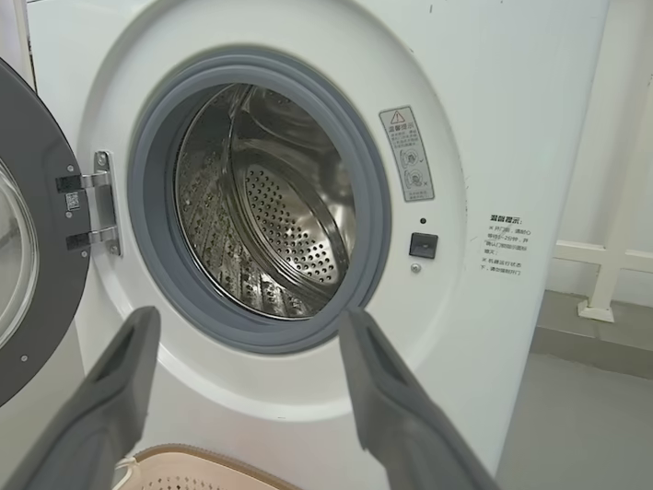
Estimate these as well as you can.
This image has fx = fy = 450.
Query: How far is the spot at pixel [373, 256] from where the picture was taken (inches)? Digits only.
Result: 17.0
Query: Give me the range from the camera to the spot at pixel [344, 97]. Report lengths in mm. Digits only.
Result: 403
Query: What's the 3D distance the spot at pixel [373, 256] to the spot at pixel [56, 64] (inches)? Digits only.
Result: 16.8
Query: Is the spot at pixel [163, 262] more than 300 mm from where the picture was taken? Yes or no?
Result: yes
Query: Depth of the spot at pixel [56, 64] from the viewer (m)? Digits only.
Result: 0.486
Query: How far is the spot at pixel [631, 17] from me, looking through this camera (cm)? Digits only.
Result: 98.0
